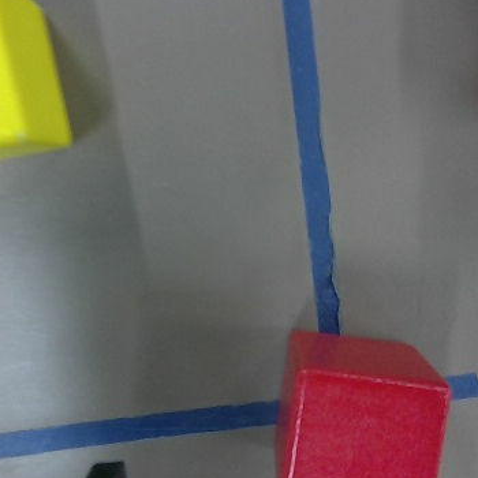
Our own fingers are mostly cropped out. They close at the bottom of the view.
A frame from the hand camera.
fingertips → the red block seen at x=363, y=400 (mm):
41
